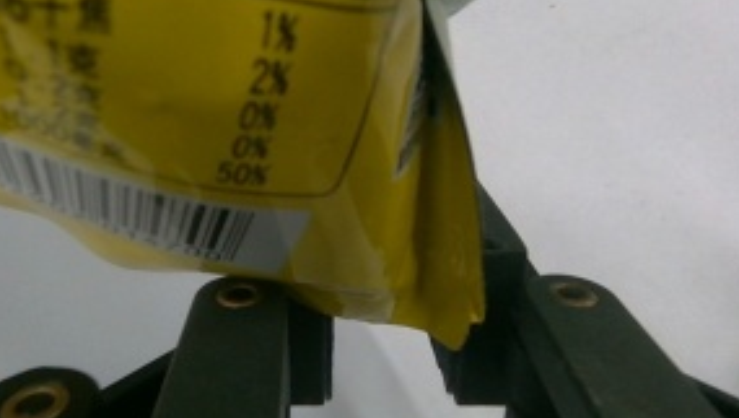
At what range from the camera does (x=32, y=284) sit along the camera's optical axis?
14.3cm

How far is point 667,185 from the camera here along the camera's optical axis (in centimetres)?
16.6

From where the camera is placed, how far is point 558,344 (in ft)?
0.214

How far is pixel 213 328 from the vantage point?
6.8 cm

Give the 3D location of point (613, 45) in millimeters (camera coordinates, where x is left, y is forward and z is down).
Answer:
(-85, 200, -57)

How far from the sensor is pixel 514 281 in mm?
78

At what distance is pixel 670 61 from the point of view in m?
0.196

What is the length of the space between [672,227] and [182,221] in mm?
141

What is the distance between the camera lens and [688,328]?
0.142 metres

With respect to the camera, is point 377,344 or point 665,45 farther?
point 665,45

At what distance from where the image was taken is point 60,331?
0.448 feet

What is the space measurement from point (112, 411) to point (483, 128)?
140mm

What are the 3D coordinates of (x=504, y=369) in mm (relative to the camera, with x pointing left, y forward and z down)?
(-19, 83, 23)

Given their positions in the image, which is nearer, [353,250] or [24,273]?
[353,250]

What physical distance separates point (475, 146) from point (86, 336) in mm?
120

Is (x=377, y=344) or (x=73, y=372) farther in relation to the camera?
(x=377, y=344)

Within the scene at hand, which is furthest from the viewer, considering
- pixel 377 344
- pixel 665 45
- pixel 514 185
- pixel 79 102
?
pixel 665 45

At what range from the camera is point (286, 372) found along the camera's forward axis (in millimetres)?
63

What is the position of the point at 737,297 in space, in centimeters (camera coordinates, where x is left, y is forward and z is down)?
(-9.1, 14.7, 2.2)

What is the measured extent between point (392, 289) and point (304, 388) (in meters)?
0.022

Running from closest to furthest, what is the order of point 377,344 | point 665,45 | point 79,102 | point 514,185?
point 79,102
point 377,344
point 514,185
point 665,45

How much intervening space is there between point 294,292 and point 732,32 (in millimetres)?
203

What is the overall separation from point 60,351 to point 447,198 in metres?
0.115
